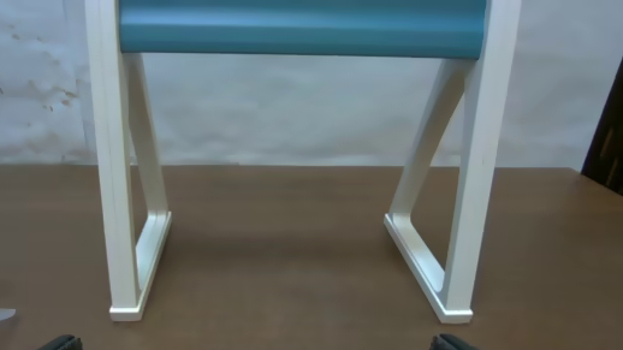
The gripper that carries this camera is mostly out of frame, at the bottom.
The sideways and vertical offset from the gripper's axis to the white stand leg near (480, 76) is 15.3cm to the right and 3.2cm up.
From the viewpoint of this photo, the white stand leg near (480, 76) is 27.4cm away.
